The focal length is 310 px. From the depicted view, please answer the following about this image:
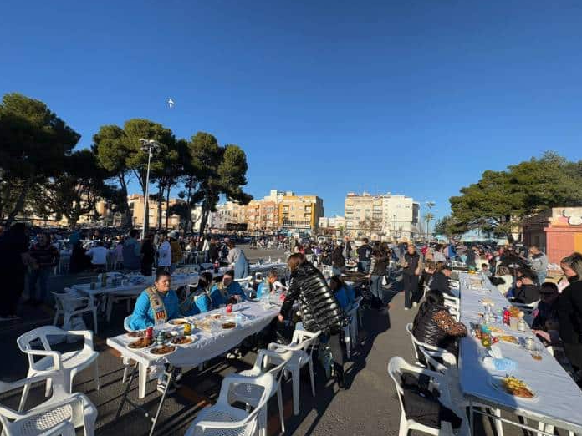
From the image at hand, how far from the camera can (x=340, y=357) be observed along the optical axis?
135 inches

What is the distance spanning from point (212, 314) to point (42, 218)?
44337mm

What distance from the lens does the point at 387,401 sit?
321 centimetres

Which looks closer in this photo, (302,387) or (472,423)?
(472,423)

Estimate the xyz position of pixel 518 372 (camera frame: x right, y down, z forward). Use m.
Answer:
(1.85, 1.26, 2.47)

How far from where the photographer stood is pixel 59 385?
2623mm

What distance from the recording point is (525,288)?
20.3 feet

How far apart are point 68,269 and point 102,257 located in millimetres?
2341

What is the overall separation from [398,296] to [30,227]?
35.4 metres

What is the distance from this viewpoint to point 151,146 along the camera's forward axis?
16.8 metres

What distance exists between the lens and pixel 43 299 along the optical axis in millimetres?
6337

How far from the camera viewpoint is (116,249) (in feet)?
41.5

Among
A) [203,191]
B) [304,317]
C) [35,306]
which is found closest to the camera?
[304,317]

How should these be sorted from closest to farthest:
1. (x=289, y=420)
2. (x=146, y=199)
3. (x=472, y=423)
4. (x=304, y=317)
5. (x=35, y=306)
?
(x=472, y=423) → (x=289, y=420) → (x=304, y=317) → (x=35, y=306) → (x=146, y=199)

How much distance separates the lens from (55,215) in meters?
39.4

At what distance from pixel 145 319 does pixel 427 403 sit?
9.46 ft

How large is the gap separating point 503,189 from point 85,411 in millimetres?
38643

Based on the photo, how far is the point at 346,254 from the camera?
55.4ft

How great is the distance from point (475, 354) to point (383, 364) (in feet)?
5.51

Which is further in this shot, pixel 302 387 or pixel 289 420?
pixel 302 387

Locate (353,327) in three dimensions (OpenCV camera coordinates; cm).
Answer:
(100, 176, 491)

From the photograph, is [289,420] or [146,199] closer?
[289,420]

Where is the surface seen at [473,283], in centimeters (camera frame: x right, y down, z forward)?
(442, 160, 741)
